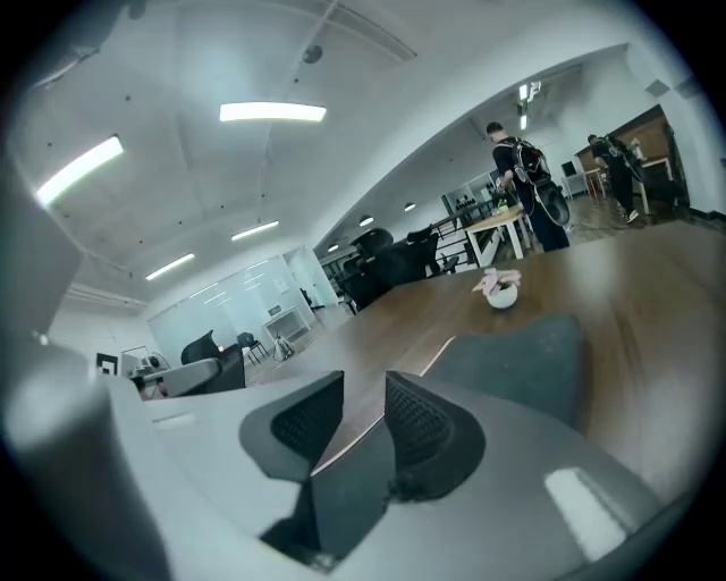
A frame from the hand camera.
Judging by eye, the spot at pixel (416,338) is 37.4 cm from the camera.
The photo places the mat at (509,362) at a depth of 18.2 cm.
The depth gap between the spot at pixel (469,370) and the farther spot at pixel (352,365) is 18.5 cm.
Measured from the camera, the farther of the spot at pixel (361,274) and the spot at pixel (369,346) is the spot at pixel (361,274).
The spot at pixel (239,227) lies at roughly 403.5 cm from the camera.
Judging by eye, the spot at pixel (376,293) is 154.1 cm from the camera.
